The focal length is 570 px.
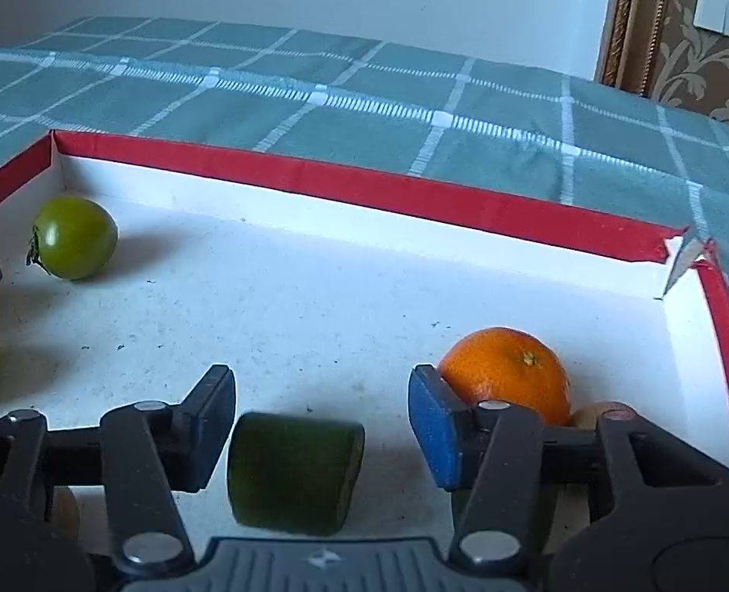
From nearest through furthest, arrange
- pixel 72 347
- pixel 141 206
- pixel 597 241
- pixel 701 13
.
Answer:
pixel 72 347 → pixel 597 241 → pixel 141 206 → pixel 701 13

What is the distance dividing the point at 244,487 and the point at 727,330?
0.180 m

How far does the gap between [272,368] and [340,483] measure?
8.4 cm

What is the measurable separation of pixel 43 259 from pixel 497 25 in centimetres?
69.4

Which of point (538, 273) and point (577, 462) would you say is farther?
point (538, 273)

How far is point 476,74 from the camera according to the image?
18.34 inches

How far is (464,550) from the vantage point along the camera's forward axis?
5.9 centimetres

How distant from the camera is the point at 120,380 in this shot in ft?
0.613

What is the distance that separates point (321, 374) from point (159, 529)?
0.459 feet

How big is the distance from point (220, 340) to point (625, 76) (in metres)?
0.677

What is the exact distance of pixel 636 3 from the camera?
23.48 inches

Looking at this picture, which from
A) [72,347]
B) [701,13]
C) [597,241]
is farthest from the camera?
[701,13]

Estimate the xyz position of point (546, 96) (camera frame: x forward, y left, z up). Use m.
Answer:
(0.443, -0.154, 0.162)

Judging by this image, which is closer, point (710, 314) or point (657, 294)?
point (710, 314)

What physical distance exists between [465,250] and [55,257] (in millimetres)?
173

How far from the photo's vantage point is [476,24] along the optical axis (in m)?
0.715

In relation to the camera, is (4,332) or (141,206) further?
(141,206)

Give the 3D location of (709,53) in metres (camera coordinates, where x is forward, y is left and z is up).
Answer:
(0.637, -0.484, 0.317)

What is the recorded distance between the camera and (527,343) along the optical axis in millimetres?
173

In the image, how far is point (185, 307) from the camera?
217 mm

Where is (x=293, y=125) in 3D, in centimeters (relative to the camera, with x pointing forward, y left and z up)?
(36.1, 4.6, 11.0)

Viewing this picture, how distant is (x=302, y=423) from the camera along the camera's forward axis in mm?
128

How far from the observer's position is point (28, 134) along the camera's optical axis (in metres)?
0.329
